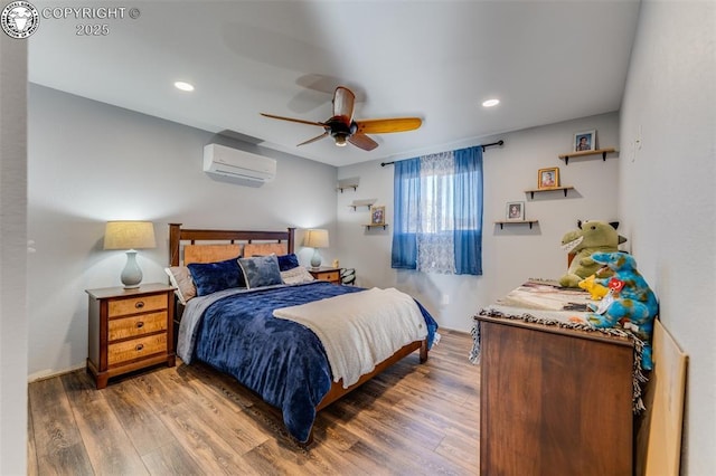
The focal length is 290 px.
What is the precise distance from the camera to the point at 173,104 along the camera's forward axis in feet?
9.34

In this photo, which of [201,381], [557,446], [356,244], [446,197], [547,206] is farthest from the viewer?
[356,244]

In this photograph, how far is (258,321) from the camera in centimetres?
218

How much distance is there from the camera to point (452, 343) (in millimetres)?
3443

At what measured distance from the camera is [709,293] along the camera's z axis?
67 cm

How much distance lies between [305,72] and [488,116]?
6.44 ft

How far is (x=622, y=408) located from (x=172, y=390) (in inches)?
113

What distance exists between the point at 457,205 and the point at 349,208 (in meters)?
1.95

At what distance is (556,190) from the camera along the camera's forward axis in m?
3.16

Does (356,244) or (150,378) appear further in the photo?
(356,244)

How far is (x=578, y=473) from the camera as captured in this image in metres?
1.11

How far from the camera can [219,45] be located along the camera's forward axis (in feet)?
6.43

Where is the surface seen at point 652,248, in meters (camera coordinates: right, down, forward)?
(1.33, 0.05, 1.30)

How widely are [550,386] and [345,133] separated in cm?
216

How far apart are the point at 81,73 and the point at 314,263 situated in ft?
10.5

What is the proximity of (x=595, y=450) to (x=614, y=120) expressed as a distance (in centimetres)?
311

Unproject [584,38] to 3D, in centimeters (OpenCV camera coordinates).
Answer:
(144, -127, 183)

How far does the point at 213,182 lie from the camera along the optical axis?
143 inches

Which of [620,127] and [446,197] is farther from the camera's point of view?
[446,197]

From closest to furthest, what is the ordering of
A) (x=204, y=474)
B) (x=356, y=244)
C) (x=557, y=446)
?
1. (x=557, y=446)
2. (x=204, y=474)
3. (x=356, y=244)

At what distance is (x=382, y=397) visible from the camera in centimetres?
230

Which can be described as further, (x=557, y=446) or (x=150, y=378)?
(x=150, y=378)

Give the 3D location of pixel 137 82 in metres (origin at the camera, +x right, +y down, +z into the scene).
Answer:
(-1.86, -1.31, 2.43)
